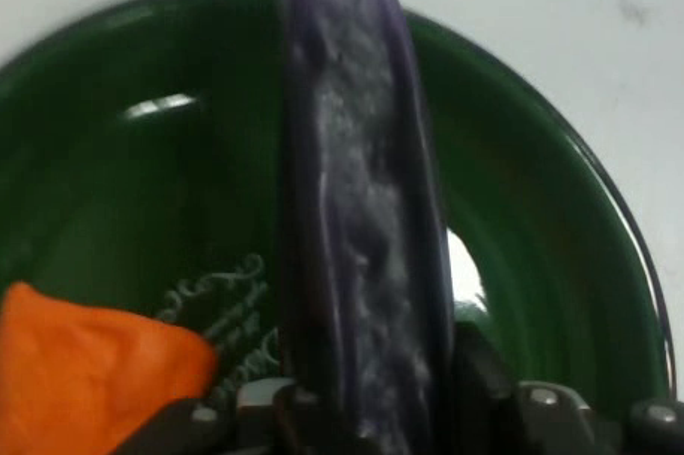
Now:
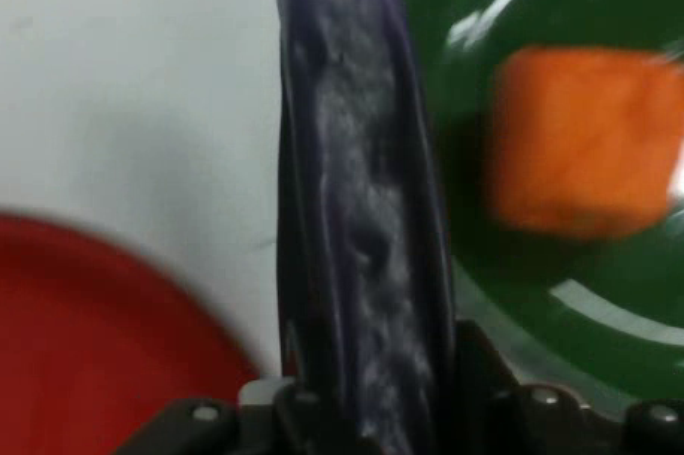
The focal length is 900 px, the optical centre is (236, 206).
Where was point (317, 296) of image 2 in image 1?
moved
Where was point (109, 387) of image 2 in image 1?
out of view
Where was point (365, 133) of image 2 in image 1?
moved
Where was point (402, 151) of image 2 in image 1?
moved
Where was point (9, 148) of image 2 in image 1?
out of view
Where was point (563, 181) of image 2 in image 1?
out of view
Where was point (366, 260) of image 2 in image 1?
moved
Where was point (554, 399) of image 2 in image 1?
on the gripper
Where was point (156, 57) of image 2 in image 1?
out of view
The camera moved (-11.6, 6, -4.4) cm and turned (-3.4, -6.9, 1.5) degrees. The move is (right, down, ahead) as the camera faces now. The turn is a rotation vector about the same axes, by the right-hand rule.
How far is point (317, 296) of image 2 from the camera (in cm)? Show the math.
In image 1: it moved, so can't triangulate
Depth ≈ 16.4 cm
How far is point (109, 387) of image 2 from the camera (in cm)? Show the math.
In image 1: out of view, so can't triangulate
Depth ≈ 31.1 cm
